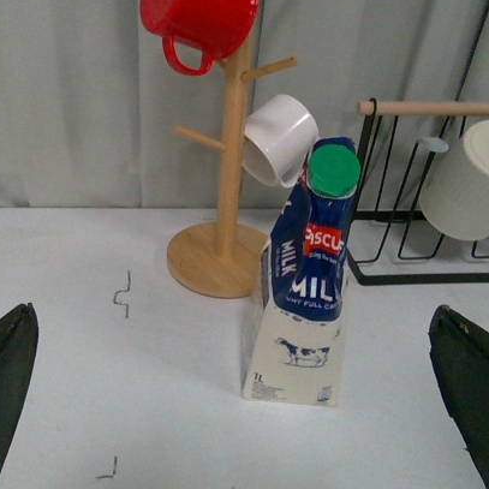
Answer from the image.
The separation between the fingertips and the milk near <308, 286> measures 8.0 in.
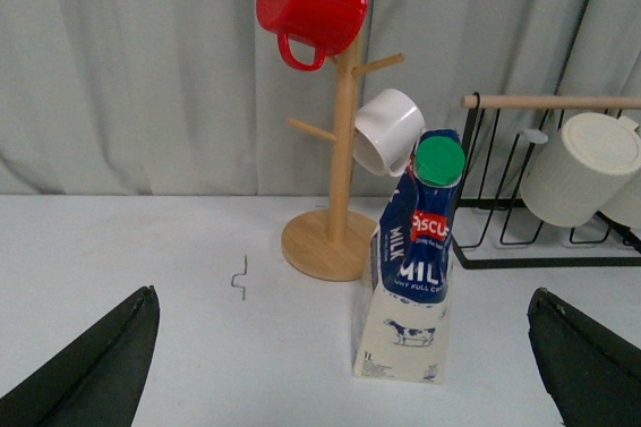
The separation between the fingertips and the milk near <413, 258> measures 8.0 in.
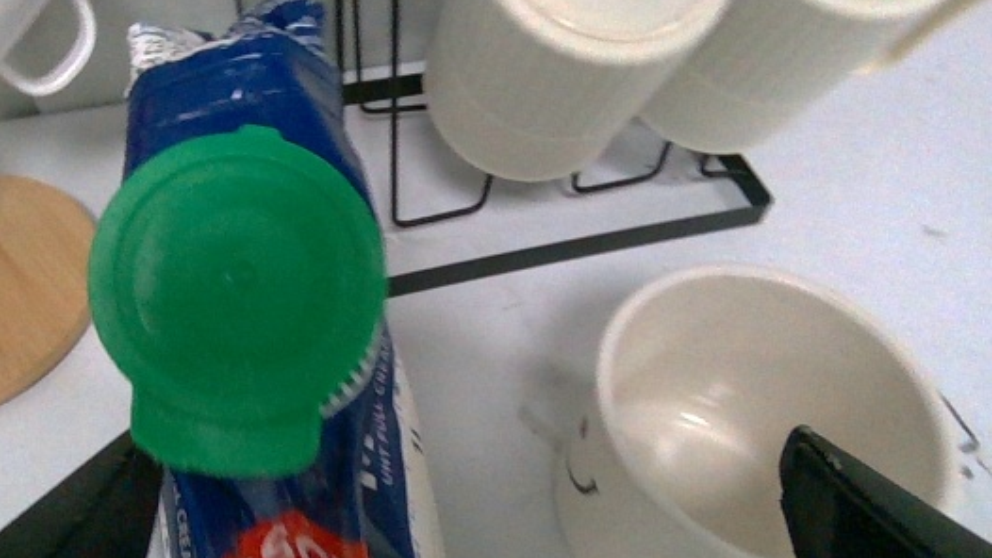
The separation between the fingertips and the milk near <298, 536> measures 1.0 in.
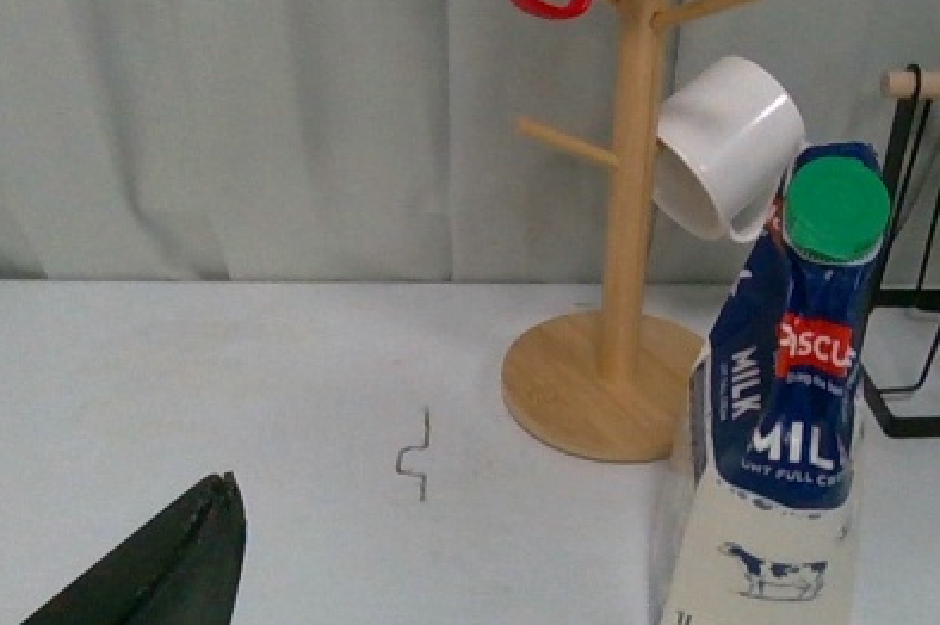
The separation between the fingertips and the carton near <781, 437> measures 8.0 in.
